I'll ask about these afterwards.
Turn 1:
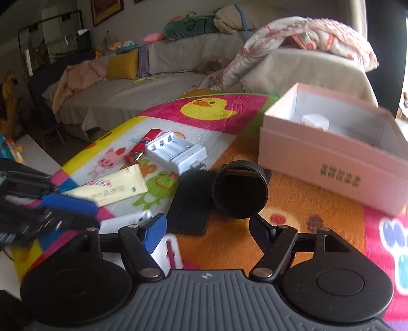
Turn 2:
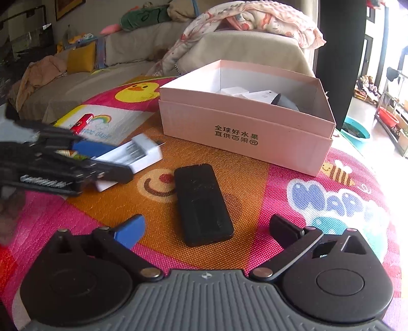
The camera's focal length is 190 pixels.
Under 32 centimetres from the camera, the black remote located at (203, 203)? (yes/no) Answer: Yes.
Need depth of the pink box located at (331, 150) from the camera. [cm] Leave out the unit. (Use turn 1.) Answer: 15.8
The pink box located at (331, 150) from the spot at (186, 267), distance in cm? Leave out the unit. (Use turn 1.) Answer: 17.2
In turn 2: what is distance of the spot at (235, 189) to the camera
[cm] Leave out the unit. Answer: 17.9
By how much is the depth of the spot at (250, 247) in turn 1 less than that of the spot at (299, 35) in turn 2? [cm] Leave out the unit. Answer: 23.8
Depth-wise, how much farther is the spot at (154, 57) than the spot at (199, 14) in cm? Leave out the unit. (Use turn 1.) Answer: 21.1
